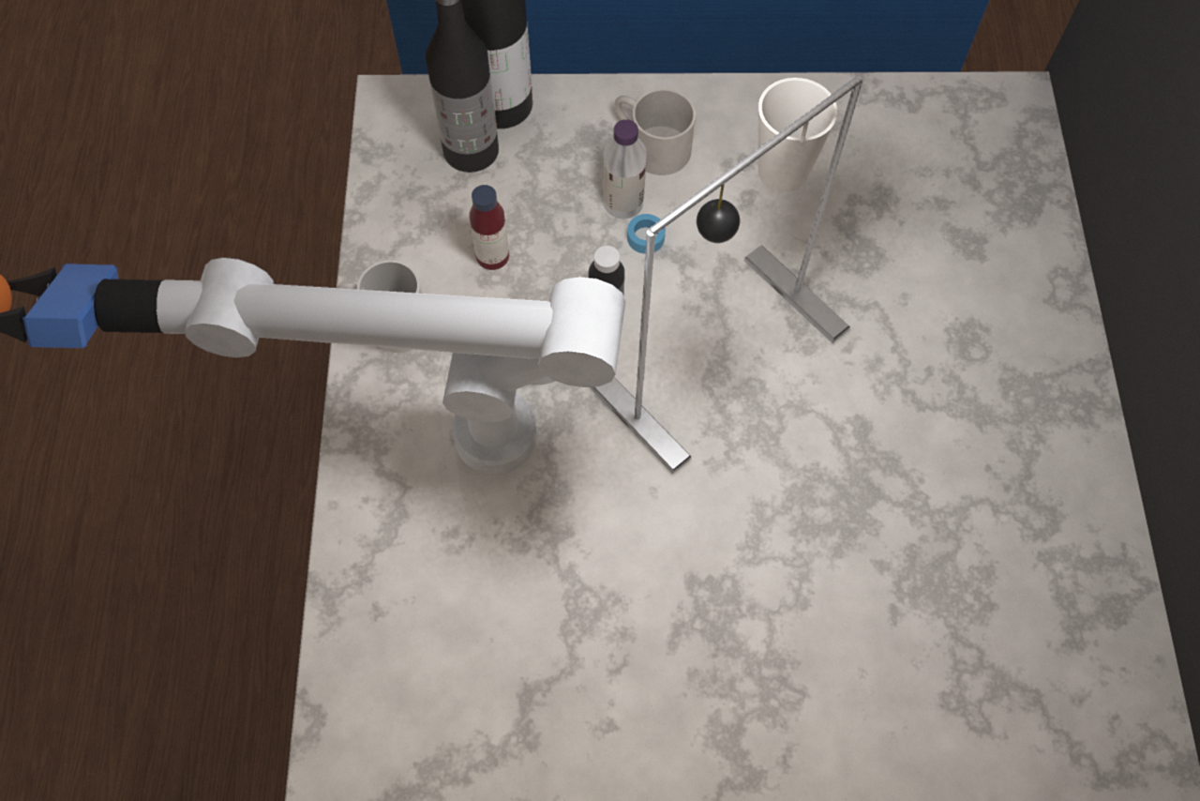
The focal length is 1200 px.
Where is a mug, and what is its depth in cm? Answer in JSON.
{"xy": [662, 121], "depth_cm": 162.9}
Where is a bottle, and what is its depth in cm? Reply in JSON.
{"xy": [488, 229], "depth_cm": 145.9}
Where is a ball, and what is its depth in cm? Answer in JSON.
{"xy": [718, 221], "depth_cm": 114.8}
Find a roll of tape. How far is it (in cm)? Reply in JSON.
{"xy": [643, 223], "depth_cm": 156.3}
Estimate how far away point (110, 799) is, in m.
2.045
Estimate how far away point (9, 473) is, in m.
2.303
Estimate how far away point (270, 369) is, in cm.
240.1
